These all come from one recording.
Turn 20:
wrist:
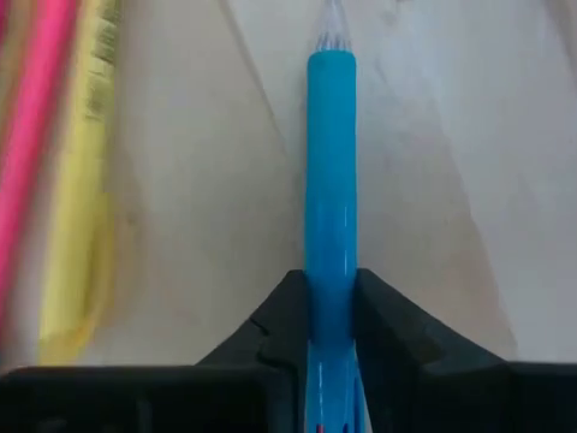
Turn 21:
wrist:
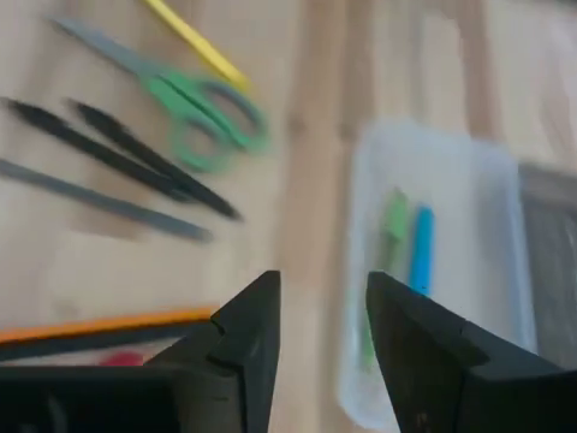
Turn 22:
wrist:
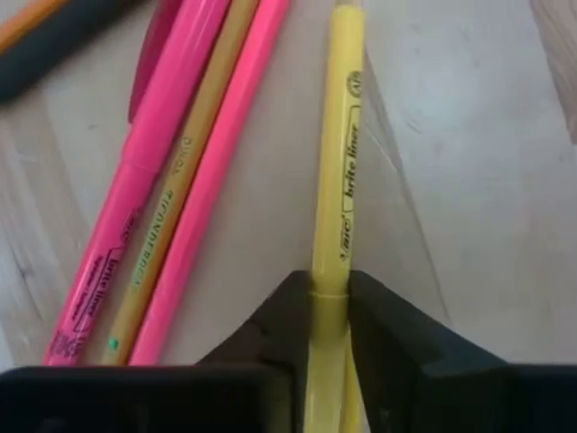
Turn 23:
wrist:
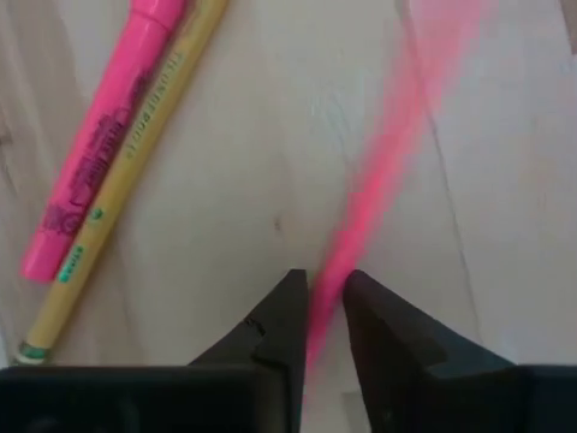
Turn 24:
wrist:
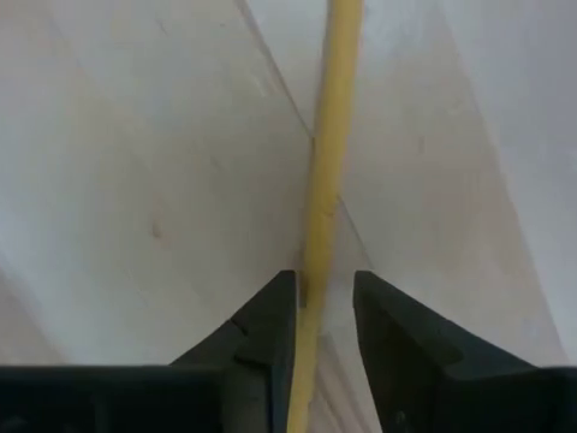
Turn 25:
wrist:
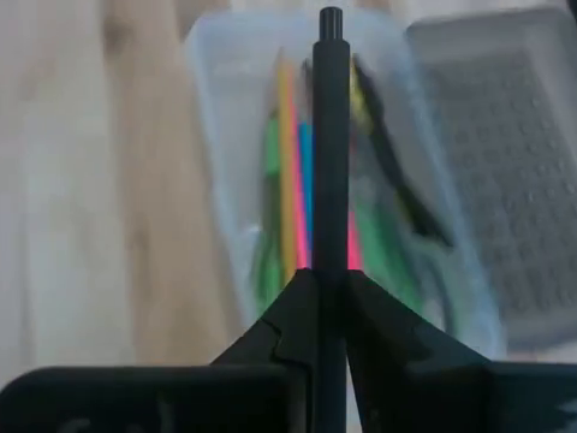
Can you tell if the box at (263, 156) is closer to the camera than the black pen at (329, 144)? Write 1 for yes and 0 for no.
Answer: 0
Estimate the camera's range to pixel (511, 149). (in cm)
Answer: 26.6 centimeters.
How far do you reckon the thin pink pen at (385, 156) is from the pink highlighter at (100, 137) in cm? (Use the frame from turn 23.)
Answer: 7.0 centimeters.
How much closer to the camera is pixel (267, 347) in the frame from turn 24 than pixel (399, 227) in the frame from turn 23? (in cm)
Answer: 3.8 centimeters.
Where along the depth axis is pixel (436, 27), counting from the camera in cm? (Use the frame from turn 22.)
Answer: 9.8 centimeters.
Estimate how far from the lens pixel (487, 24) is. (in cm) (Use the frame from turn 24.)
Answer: 9.8 centimeters.
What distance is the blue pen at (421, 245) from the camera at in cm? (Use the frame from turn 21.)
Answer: 29.2 centimeters.
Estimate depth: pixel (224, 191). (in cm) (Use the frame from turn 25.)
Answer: 21.6 centimeters.
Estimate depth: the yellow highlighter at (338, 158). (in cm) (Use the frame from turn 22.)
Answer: 9.6 centimeters.
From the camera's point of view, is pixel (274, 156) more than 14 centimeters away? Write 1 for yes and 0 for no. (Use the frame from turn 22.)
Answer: 0
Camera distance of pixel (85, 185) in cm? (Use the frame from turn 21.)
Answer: 25.9 centimeters.
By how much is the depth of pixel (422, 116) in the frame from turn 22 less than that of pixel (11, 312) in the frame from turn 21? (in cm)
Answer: 12.4 centimeters.
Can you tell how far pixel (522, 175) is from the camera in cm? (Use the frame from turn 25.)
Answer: 26.4 centimeters.
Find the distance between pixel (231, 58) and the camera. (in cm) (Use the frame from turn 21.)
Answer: 32.6 centimeters.
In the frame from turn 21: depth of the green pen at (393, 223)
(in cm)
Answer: 30.1 centimeters.
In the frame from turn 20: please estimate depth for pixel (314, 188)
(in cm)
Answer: 9.9 centimeters.
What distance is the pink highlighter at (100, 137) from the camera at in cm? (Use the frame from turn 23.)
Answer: 9.2 centimeters.
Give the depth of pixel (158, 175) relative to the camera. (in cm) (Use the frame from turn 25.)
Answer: 20.8 centimeters.
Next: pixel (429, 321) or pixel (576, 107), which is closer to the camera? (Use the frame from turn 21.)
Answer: Pixel (429, 321).
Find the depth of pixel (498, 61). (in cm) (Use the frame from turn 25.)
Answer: 28.5 centimeters.
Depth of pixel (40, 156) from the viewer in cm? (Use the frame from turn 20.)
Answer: 10.8 centimeters.
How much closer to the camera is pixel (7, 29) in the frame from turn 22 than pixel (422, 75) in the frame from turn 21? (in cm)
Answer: 27.4 centimeters.
